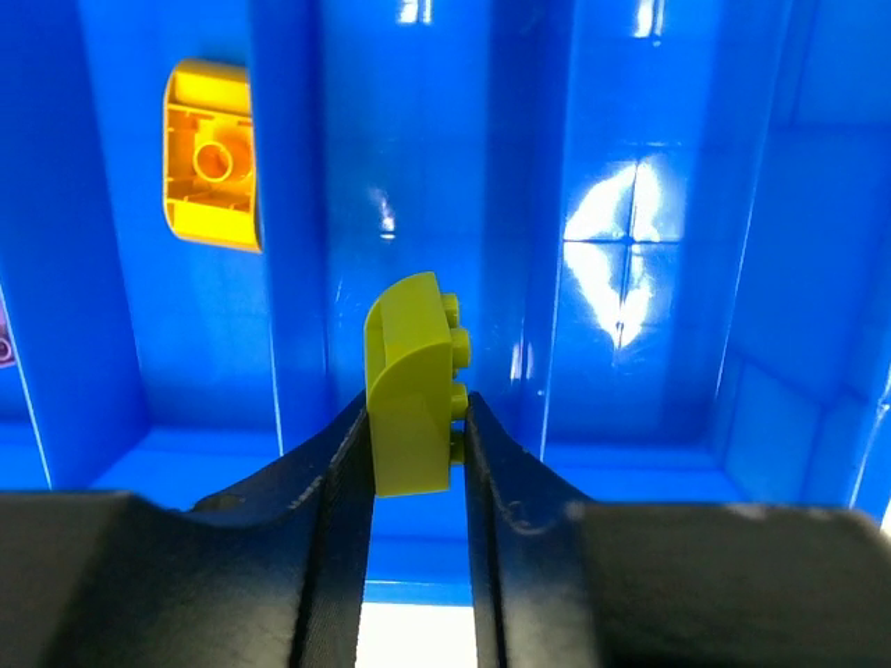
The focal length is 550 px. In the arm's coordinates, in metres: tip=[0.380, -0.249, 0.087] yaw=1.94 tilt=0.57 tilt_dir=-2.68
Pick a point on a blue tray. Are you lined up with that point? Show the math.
Blue tray: pixel (642, 184)
Where the gripper would land: (421, 402)
Error right in the picture ≈ 0.073 m
Error up in the picture ≈ 0.055 m
Picture right, in the arm's axes = (cos(yaw), sin(yaw)) = (cos(1.94), sin(1.94)) = (-0.361, 0.933)
Picture up, in the arm's axes = (-sin(yaw), cos(yaw)) = (-0.933, -0.361)
Move = error right × picture right + error up × picture up = 0.073 × (-0.361, 0.933) + 0.055 × (-0.933, -0.361) = (-0.078, 0.048) m
New position = tip + move = (0.380, -0.249) + (-0.078, 0.048) = (0.302, -0.201) m
Distance to move = √((-0.078)² + 0.048²) = 0.092 m
Lined up (within 0.02 m)? 0.092 ≥ 0.02, so no
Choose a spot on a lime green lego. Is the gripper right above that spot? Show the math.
Lime green lego: pixel (415, 341)
Where the gripper would land: (421, 402)
Error right in the picture ≈ 0.001 m
Error up in the picture ≈ 0.024 m
Picture right, in the arm's axes = (cos(yaw), sin(yaw)) = (cos(1.94), sin(1.94)) = (-0.361, 0.933)
Picture up, in the arm's axes = (-sin(yaw), cos(yaw)) = (-0.933, -0.361)
Move = error right × picture right + error up × picture up = 0.001 × (-0.361, 0.933) + 0.024 × (-0.933, -0.361) = (-0.023, -0.008) m
New position = tip + move = (0.380, -0.249) + (-0.023, -0.008) = (0.357, -0.257) m
Distance to move = √((-0.023)² + (-0.008)²) = 0.024 m
Lined up (within 0.02 m)? 0.024 ≥ 0.02, so no
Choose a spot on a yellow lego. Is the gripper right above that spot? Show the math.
Yellow lego: pixel (209, 138)
Where the gripper would land: (421, 402)
Error right in the picture ≈ -0.076 m
Error up in the picture ≈ 0.069 m
Picture right, in the arm's axes = (cos(yaw), sin(yaw)) = (cos(1.94), sin(1.94)) = (-0.361, 0.933)
Picture up, in the arm's axes = (-sin(yaw), cos(yaw)) = (-0.933, -0.361)
Move = error right × picture right + error up × picture up = -0.076 × (-0.361, 0.933) + 0.069 × (-0.933, -0.361) = (-0.037, -0.096) m
New position = tip + move = (0.380, -0.249) + (-0.037, -0.096) = (0.343, -0.345) m
Distance to move = √((-0.037)² + (-0.096)²) = 0.103 m
Lined up (within 0.02 m)? 0.103 ≥ 0.02, so no
